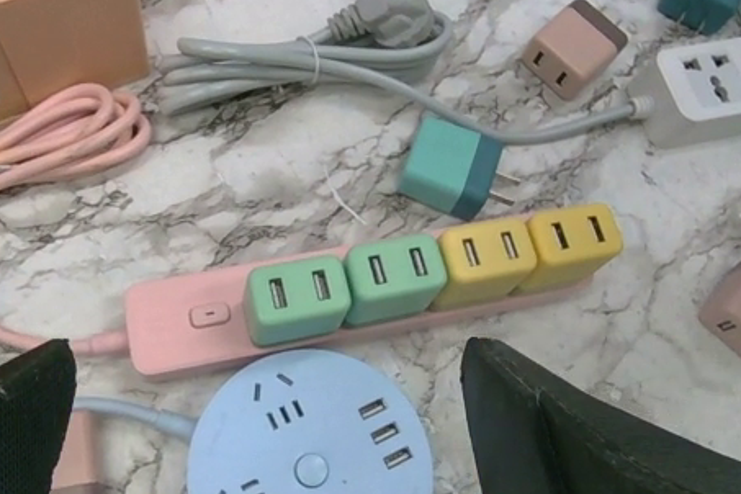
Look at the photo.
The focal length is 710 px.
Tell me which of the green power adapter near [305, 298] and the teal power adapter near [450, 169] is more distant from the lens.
teal power adapter
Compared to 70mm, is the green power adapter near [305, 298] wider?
no
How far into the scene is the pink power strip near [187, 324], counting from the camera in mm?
323
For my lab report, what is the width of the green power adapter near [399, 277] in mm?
41
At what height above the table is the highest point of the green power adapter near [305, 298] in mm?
74
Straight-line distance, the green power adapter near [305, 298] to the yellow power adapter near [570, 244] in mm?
120
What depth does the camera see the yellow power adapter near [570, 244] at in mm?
308
